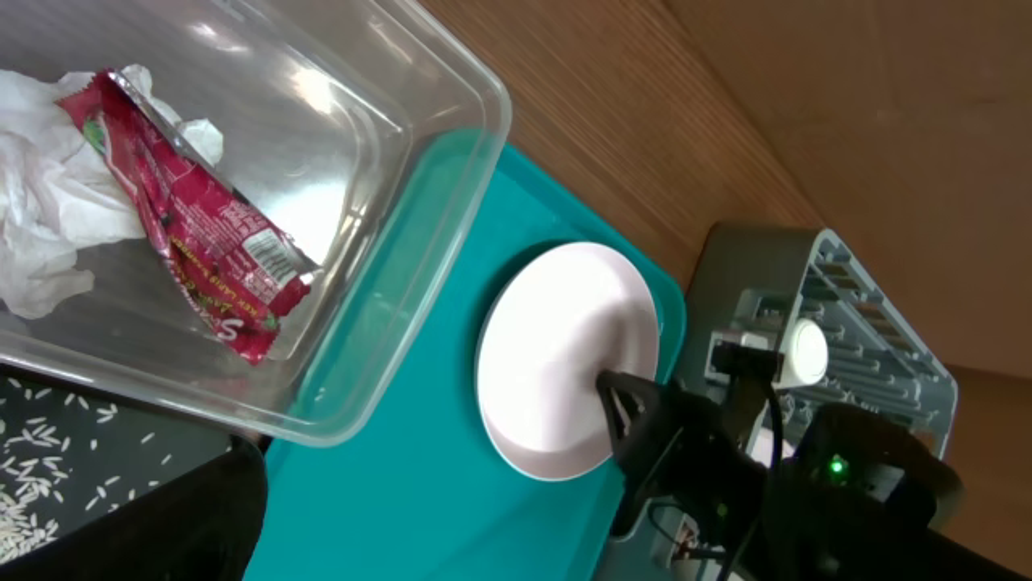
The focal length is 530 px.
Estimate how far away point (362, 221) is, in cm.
31.5
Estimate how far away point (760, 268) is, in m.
0.47
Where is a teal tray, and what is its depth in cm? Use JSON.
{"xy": [403, 505], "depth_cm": 35.6}
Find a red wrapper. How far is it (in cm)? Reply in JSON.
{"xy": [231, 255], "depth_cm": 26.1}
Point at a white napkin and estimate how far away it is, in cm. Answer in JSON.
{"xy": [66, 207], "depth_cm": 21.4}
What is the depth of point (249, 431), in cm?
29.4
